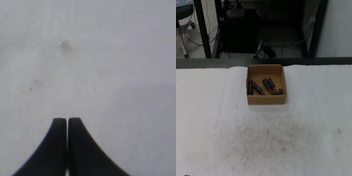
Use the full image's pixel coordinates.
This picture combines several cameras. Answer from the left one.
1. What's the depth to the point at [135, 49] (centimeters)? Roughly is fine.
Around 29 cm
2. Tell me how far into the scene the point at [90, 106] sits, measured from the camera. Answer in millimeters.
Around 242 mm
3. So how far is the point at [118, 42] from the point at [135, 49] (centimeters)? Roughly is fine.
Around 2 cm
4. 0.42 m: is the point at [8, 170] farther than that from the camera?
No
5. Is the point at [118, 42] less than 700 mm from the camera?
Yes
